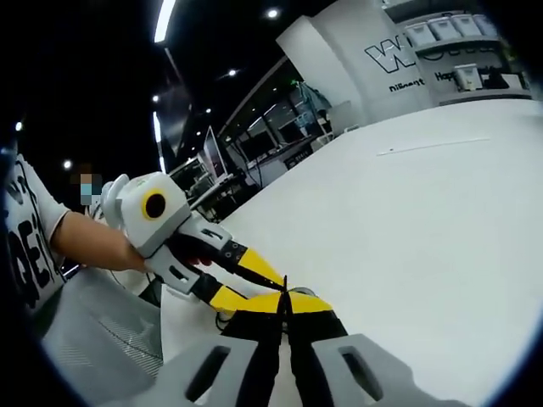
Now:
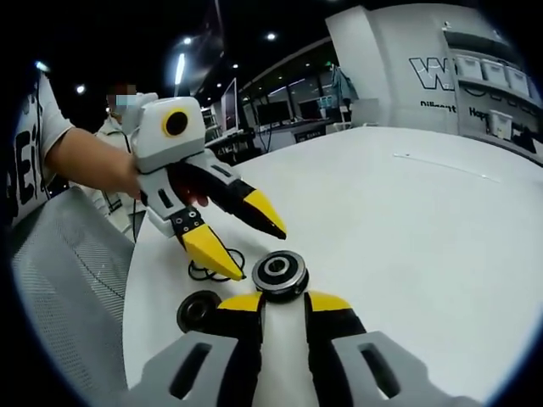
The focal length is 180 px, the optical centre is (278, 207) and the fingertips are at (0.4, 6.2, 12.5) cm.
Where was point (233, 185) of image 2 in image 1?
[225, 249]
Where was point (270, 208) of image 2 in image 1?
[265, 265]
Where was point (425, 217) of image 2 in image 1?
[420, 209]
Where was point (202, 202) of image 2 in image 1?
[207, 262]
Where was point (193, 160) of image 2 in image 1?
[185, 228]
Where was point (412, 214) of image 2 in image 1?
[407, 211]
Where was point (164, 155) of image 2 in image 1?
[156, 237]
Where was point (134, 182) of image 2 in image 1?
[143, 266]
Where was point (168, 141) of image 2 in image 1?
[154, 224]
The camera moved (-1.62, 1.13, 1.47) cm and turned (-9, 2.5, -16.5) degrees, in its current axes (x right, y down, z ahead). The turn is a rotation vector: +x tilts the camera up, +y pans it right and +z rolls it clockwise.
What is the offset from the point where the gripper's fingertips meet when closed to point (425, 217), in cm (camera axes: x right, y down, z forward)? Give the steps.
In image 1: (420, 209)
Lens distortion: too large to triangulate
Depth ≈ 15.4 cm
Right of the camera ≈ 16.7 cm
Down from the camera ≈ 1.1 cm
From the fingertips = (right, down, depth) - fingertips = (16.7, 1.1, 15.4) - (0.4, 6.2, 12.5) = (16.3, -5.1, 2.9) cm
Between the fingers? no
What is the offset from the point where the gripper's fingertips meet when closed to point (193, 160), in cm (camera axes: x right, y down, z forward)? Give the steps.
In image 1: (185, 228)
Lens distortion: too large to triangulate
Depth ≈ 16.9 cm
Right of the camera ≈ -8.9 cm
Down from the camera ≈ -5.0 cm
From the fingertips = (right, down, depth) - fingertips = (-8.9, -5.0, 16.9) - (0.4, 6.2, 12.5) = (-9.3, -11.2, 4.4) cm
Between the fingers? no
